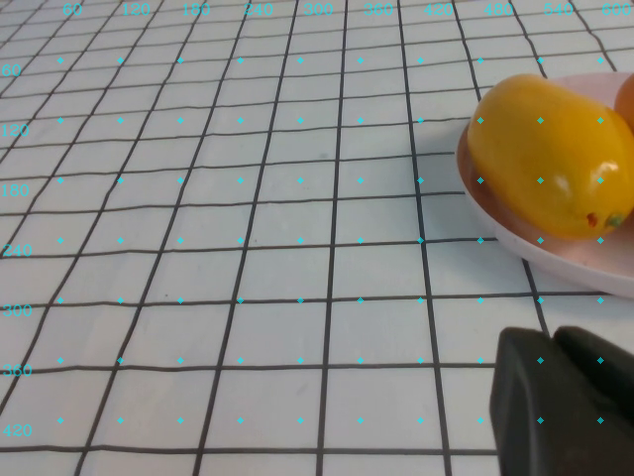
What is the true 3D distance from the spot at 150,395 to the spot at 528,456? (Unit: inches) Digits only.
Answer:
8.3
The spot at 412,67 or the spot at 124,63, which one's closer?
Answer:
spot at 412,67
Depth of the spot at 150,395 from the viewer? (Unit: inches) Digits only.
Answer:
10.5
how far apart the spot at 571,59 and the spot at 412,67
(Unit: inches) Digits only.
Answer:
4.5
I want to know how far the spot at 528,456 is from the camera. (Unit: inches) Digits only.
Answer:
3.4
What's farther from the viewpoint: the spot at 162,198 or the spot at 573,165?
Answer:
spot at 162,198
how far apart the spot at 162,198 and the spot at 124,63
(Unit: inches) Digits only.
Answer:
8.8
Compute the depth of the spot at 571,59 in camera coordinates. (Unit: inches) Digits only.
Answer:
17.3
